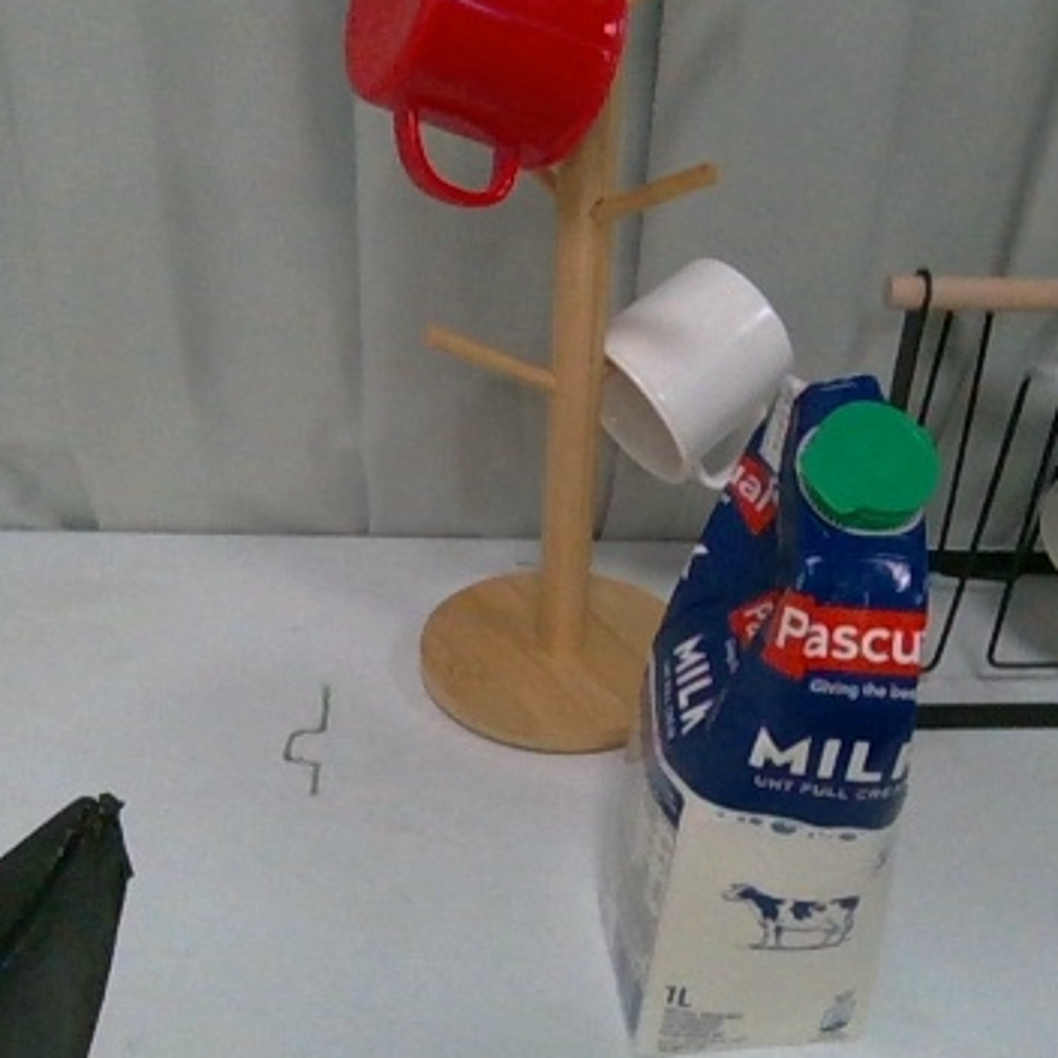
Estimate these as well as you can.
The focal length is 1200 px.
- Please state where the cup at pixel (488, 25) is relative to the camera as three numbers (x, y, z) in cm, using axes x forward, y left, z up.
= (35.7, -0.1, 15.8)
